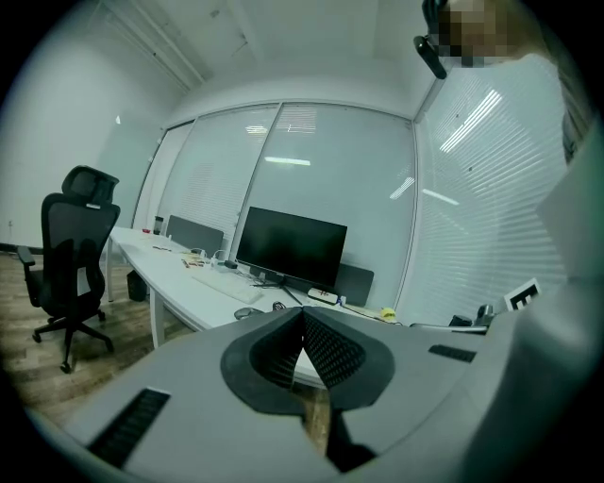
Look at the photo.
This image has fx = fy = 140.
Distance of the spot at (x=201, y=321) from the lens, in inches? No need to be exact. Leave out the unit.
14
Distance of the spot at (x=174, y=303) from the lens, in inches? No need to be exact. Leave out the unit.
15
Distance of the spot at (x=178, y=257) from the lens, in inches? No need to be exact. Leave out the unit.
32
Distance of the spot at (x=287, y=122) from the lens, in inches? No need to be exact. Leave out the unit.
43
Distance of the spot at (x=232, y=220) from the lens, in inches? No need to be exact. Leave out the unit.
42
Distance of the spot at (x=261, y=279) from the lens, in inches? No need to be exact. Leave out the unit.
36
